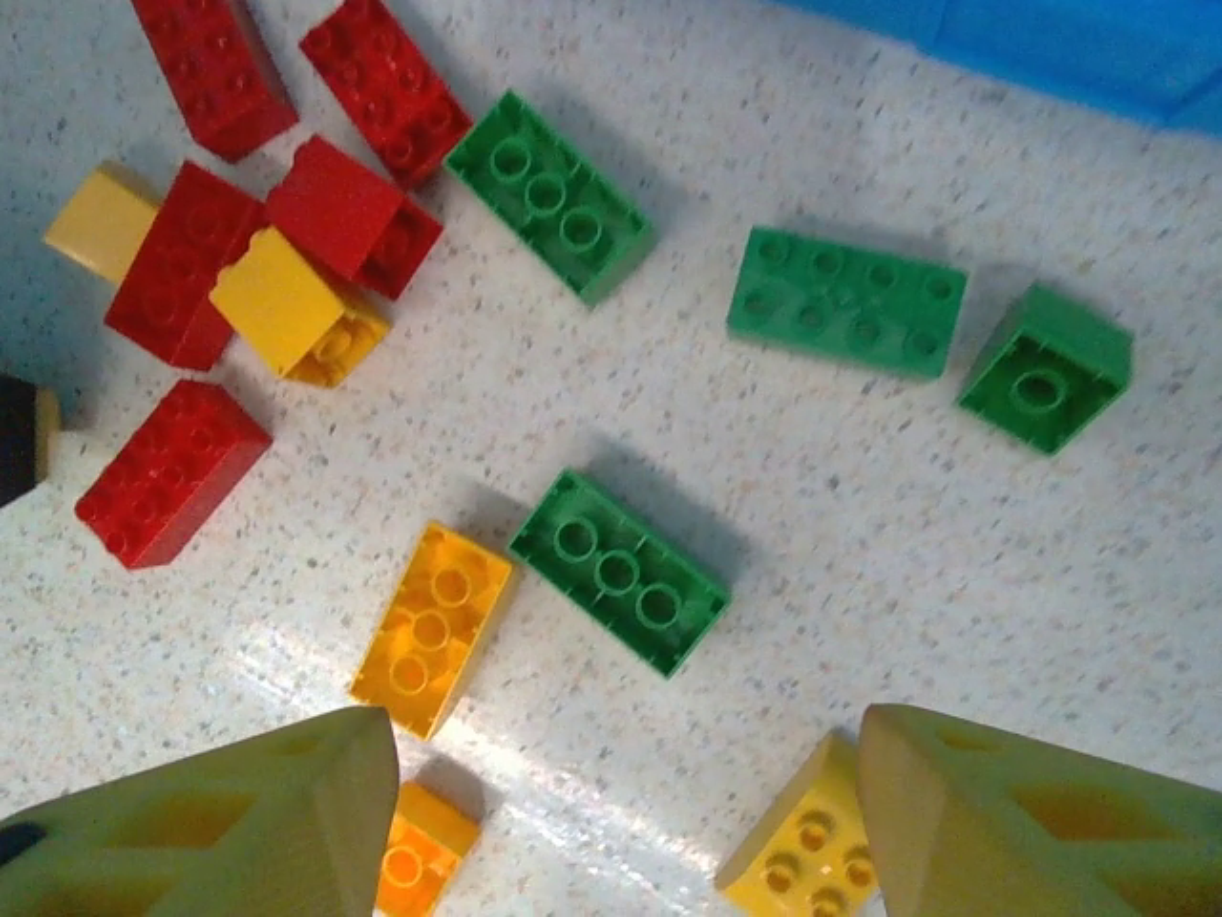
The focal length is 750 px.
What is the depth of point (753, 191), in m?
0.240
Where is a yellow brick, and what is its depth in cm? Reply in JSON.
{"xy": [312, 325], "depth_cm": 23.2}
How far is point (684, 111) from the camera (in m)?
0.244
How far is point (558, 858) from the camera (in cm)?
24.9
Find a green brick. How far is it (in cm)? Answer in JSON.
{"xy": [520, 167], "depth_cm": 23.6}
